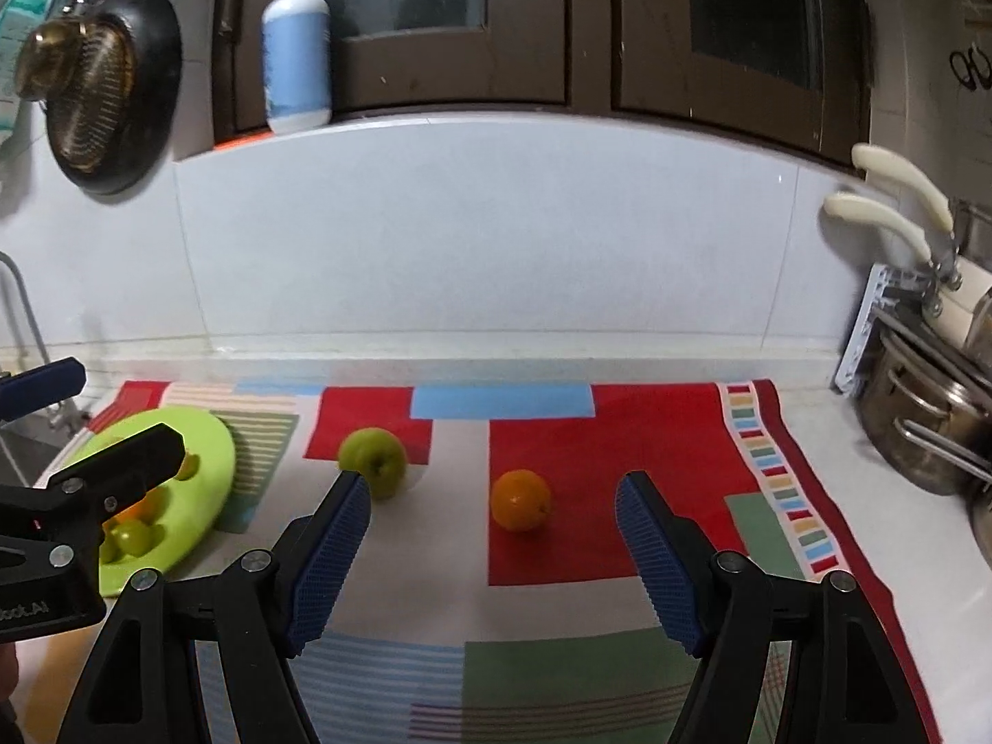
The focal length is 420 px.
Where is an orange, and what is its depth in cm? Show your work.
Position in the image: (519, 493)
Endpoints: (490, 500), (551, 500)
Apparent span = 551 - 490 = 61 px
Real span ~ 3.8 cm
Distance = focal length * real span / apparent span = 420 * 3.8 / 61 = 26.2 cm
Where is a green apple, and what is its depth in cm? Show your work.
Position in the image: (374, 453)
Endpoints: (349, 435), (401, 482)
Apparent span = sqrt((401 - 349)**2 + (482 - 435)**2) = 70 px
Real span ~ 4.8 cm
Distance = focal length * real span / apparent span = 420 * 4.8 / 70 = 28.8 cm
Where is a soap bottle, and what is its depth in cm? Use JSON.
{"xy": [298, 18], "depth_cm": 23.7}
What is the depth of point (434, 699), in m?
0.16
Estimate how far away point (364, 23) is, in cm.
29.7
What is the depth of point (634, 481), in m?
0.11
